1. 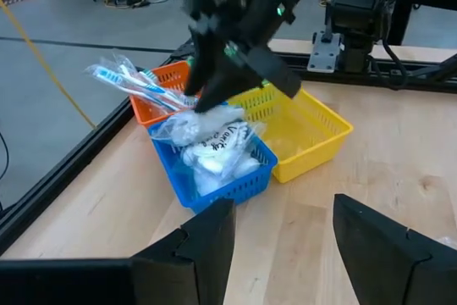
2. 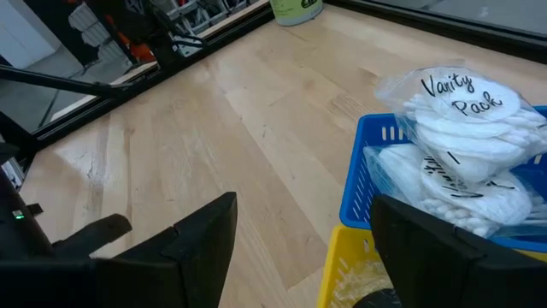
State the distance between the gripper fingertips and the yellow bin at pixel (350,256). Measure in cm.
~9.4 centimetres.
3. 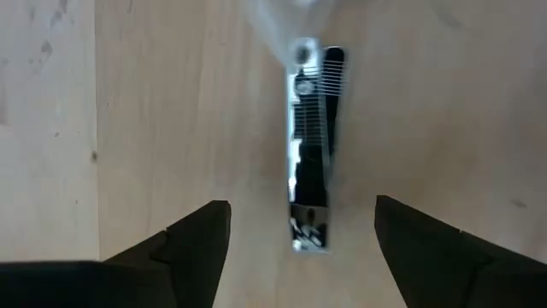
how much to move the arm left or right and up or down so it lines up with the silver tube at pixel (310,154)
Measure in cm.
Right 0.4 centimetres, up 1.7 centimetres.
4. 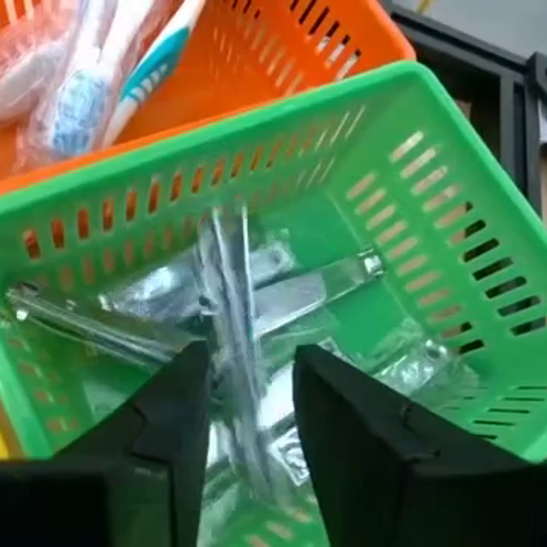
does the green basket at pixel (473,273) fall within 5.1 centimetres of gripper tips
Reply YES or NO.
NO.
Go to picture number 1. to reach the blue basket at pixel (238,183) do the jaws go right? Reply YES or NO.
NO.
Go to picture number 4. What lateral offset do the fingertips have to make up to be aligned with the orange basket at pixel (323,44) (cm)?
Right 3.3 centimetres.
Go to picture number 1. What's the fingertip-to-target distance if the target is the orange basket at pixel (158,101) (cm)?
~37.7 centimetres.
